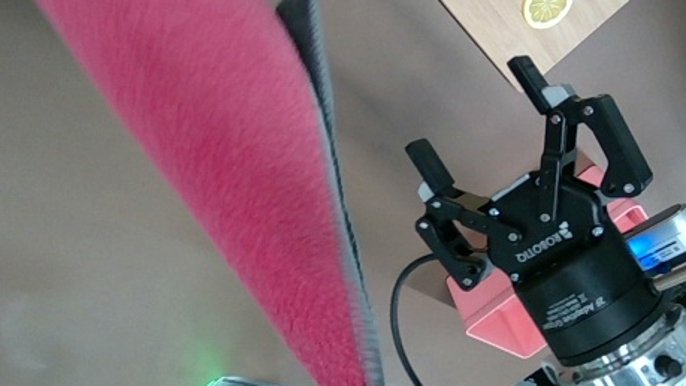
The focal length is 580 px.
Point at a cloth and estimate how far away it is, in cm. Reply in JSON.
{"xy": [189, 121], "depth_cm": 19.9}
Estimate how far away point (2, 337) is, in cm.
65.7
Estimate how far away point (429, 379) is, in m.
1.257
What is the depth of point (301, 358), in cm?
18.0
